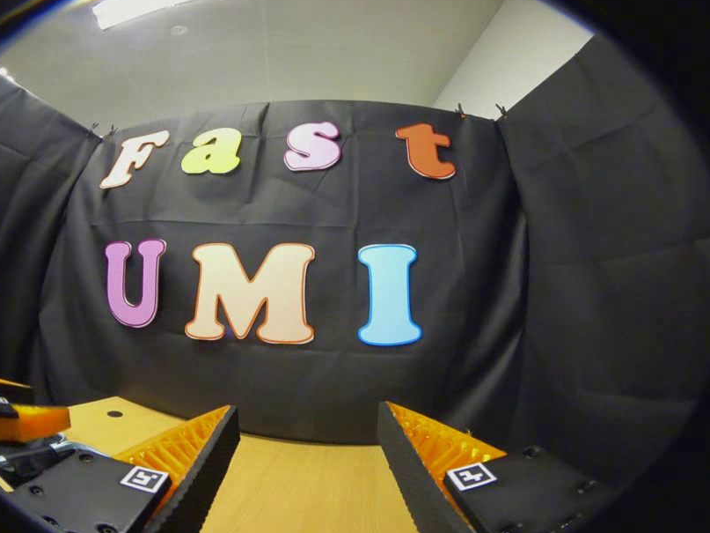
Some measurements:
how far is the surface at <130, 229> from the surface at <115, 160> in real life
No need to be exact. About 49 centimeters.
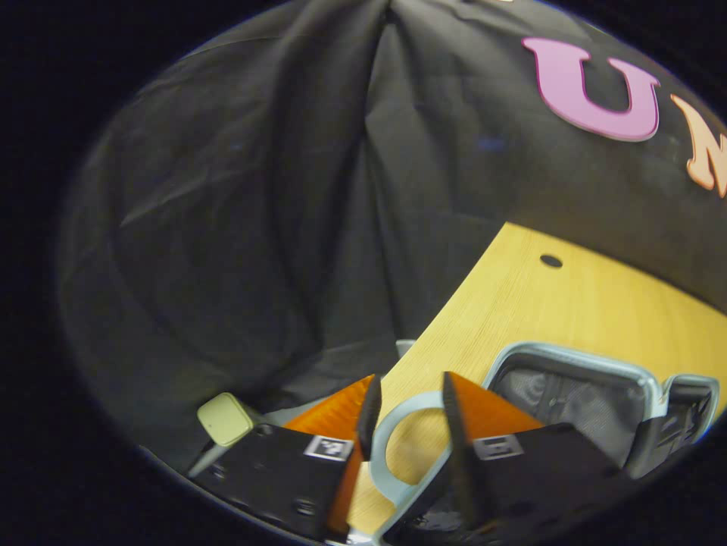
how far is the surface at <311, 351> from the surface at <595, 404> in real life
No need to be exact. About 70 centimeters.
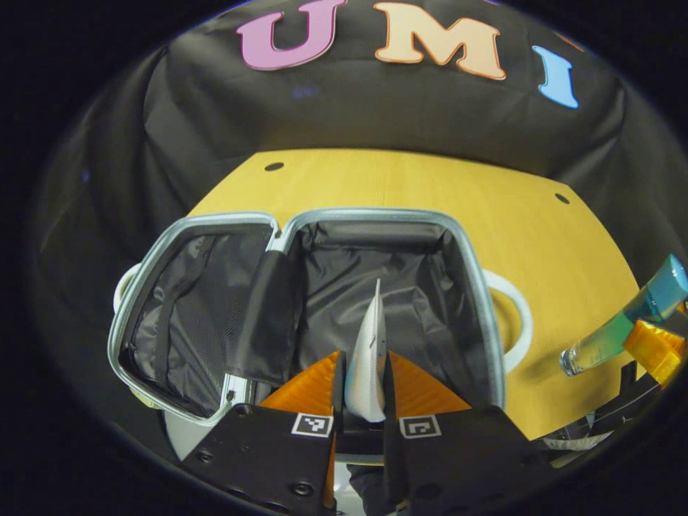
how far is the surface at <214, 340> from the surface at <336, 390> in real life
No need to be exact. About 21 centimeters.
